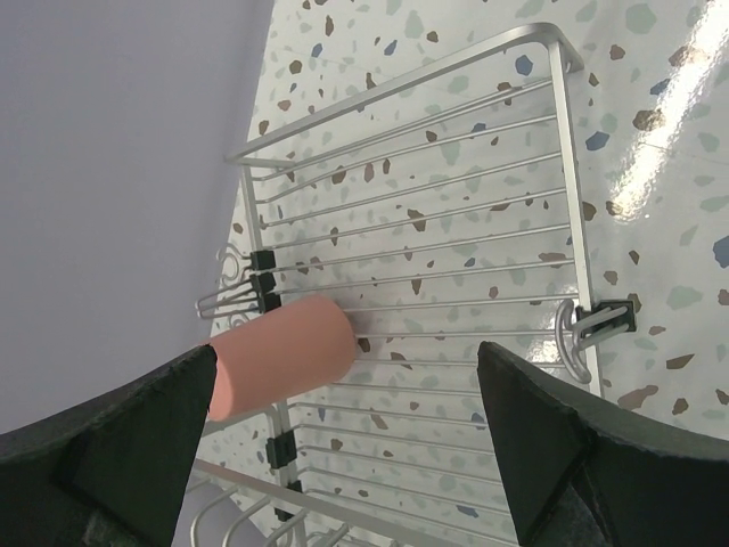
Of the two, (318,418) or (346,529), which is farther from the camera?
(318,418)

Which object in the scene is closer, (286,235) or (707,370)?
(707,370)

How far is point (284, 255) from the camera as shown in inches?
20.23

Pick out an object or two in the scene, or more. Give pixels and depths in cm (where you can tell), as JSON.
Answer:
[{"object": "silvery wire-grid dish rack", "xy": [576, 228]}, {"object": "small salmon plastic cup", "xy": [279, 359], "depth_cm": 34.4}]

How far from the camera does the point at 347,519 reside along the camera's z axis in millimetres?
214

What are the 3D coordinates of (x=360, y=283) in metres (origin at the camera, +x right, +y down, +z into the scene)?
(-0.011, 0.006, 0.447)

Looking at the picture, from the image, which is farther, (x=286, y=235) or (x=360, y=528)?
(x=286, y=235)

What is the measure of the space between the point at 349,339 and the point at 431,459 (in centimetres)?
14.4

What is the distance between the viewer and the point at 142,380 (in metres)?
0.109

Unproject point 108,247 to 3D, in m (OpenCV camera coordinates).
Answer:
(-0.294, -0.033, 0.492)

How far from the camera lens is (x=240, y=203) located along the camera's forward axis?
0.549m

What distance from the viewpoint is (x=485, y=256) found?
0.371 metres

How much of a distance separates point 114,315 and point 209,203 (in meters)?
0.177

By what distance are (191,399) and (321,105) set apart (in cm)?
39.1

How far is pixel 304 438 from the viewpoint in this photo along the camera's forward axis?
1.738 feet

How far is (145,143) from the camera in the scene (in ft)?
1.538

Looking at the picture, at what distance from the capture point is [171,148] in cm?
49.4

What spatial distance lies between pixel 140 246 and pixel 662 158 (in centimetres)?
52.1
